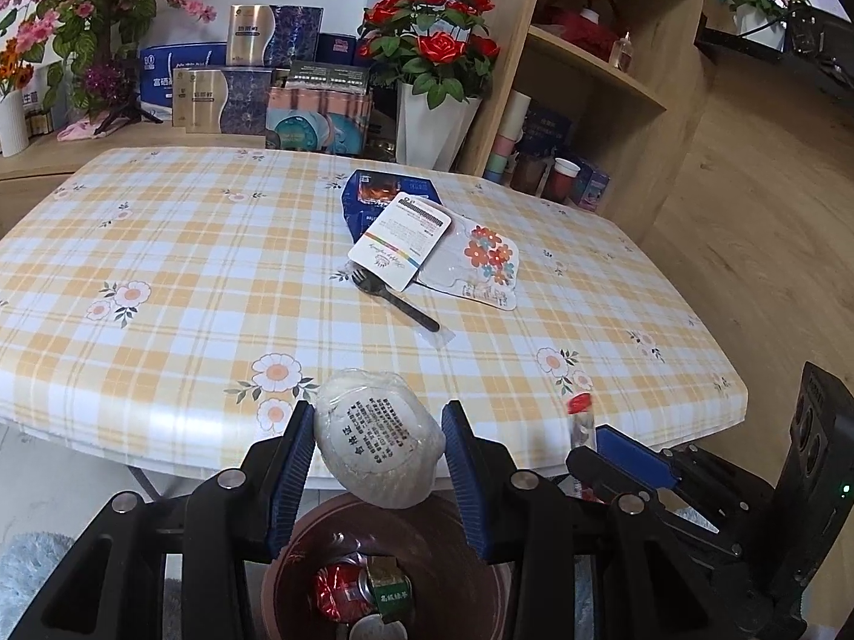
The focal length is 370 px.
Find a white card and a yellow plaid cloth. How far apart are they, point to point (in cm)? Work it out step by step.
White card: at (404, 234), depth ≈ 39.4 cm
Yellow plaid cloth: at (155, 319), depth ≈ 28.9 cm
Gap across the image ≈ 24.3 cm
Depth gap = 39.4 − 28.9 = 10.5 cm
Distance = √(gap across the image² + depth gap²) = √(24.3² + 10.5²) = 26.5 cm
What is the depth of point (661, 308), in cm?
50.6
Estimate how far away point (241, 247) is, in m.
0.389
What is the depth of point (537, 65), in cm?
80.9
